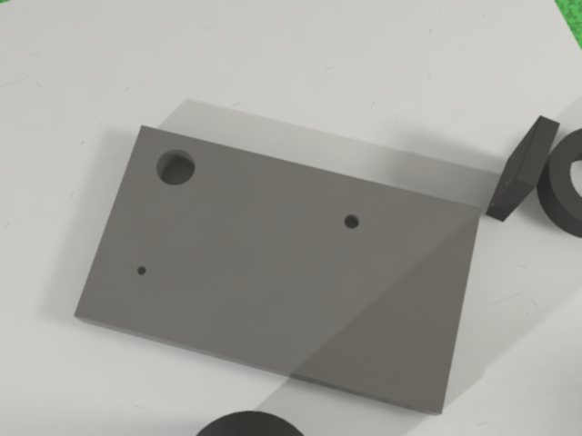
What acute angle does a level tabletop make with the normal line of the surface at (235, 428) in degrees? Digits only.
25

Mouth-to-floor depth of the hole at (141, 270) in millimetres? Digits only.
4

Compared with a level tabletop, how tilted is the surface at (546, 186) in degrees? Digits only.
89

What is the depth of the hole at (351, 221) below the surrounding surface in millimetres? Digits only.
8

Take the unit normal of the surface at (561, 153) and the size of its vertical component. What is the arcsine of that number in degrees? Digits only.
90

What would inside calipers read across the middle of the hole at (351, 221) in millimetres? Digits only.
7

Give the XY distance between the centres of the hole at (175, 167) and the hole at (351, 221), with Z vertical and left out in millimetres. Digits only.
88

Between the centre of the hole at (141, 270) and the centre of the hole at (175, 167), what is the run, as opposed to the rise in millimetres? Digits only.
53

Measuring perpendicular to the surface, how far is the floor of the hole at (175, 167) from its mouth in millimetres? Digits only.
14

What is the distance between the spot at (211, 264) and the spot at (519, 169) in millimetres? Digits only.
143

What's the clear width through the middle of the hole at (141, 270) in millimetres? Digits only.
4

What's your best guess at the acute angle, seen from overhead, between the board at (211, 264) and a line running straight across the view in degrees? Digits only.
15

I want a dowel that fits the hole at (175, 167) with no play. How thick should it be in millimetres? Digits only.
19

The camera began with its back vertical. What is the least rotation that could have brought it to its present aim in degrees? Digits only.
72

